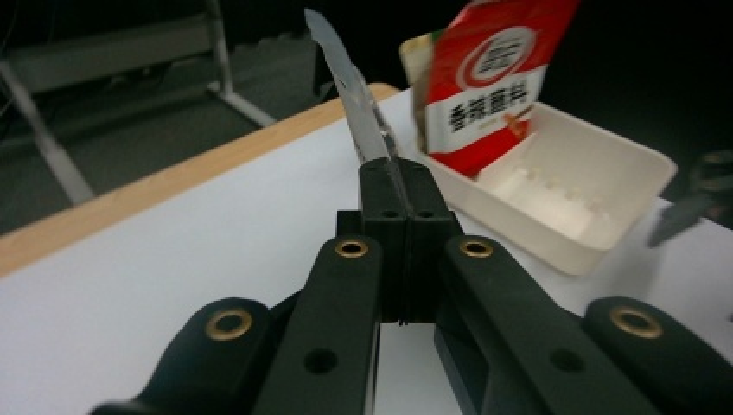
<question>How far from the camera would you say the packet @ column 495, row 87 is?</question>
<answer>39.5 cm</answer>
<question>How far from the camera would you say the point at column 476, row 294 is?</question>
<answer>6.3 cm</answer>
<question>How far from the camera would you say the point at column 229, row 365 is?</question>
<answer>5.1 cm</answer>
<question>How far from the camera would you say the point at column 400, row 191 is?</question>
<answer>10.0 cm</answer>
